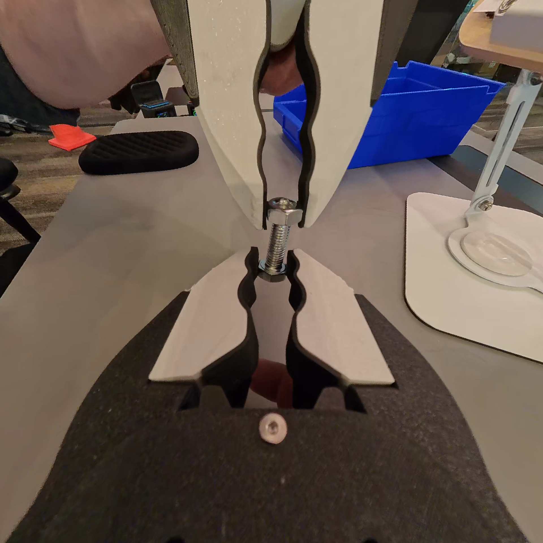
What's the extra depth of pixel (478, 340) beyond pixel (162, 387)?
12.5 cm.
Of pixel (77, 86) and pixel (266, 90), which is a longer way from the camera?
Pixel (77, 86).
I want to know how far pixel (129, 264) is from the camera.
23.8 cm.
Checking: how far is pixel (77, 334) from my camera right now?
18.8 cm.
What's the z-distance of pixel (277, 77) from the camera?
12.3 cm.
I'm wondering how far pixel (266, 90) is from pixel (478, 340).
24.0 cm.
